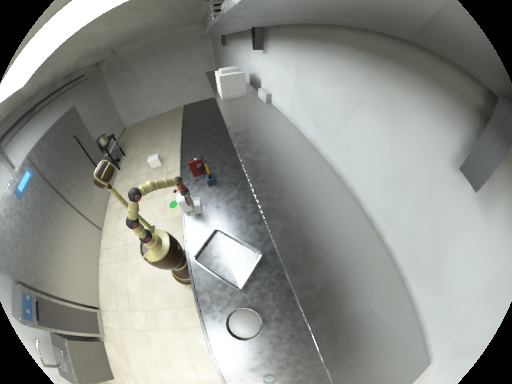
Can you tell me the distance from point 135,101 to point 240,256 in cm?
684.0

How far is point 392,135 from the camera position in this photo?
46.0 cm

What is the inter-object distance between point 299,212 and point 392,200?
43.2cm

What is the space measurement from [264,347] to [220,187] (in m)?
1.651

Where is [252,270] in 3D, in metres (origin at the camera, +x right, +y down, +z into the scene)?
(-0.029, 0.642, 1.271)

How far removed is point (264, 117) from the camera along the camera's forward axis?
51.05 inches

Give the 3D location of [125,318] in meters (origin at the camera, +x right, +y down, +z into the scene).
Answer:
(-2.040, 1.977, 1.507)

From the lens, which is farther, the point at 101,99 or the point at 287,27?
the point at 101,99

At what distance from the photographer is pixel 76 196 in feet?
6.038

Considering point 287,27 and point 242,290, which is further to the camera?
point 242,290

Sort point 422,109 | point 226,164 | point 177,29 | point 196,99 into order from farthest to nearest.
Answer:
point 196,99 → point 177,29 → point 226,164 → point 422,109

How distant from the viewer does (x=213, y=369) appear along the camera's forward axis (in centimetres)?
121.9

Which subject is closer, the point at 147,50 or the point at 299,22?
the point at 299,22

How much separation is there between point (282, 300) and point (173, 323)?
5.550 ft

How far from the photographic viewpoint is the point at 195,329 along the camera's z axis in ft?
5.178

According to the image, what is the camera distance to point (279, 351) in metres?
0.871

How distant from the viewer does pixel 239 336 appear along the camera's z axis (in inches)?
37.86

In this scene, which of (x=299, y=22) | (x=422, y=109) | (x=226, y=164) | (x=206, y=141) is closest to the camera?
(x=422, y=109)

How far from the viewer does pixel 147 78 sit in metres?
4.178

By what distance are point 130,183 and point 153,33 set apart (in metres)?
4.841

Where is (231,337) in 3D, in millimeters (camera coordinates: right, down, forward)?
(-192, 1141, 958)

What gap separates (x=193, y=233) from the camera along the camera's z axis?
5.032 ft

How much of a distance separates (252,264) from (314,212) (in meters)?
0.847
